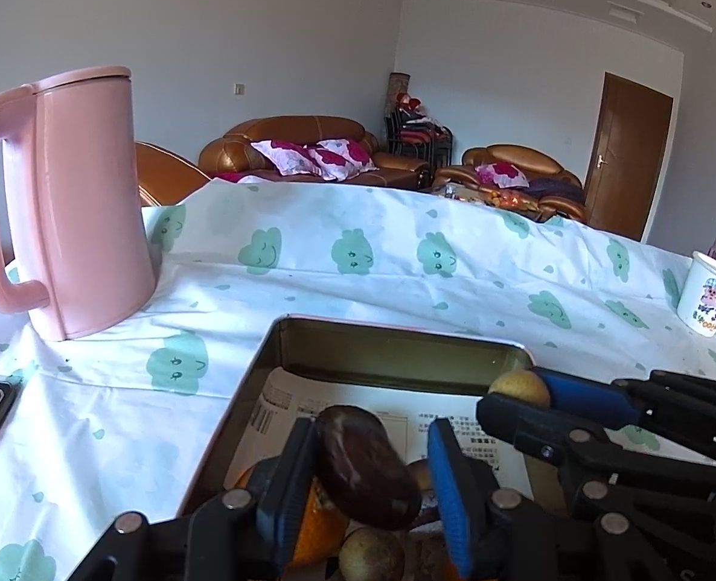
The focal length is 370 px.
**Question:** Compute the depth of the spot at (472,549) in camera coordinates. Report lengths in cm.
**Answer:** 6.0

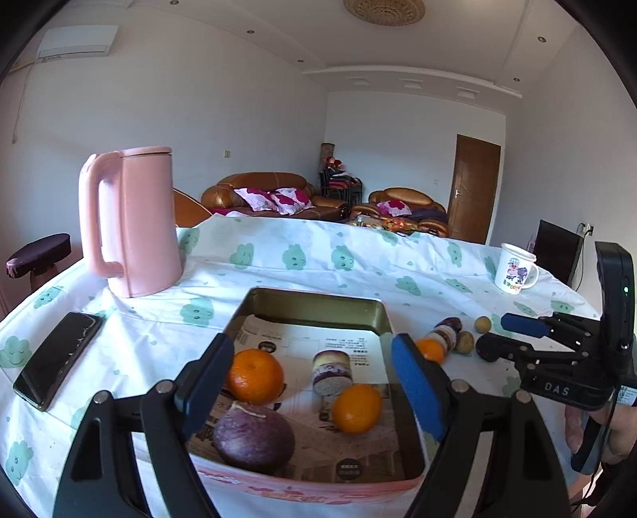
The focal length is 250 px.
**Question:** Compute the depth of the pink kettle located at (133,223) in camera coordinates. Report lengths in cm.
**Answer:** 26.5

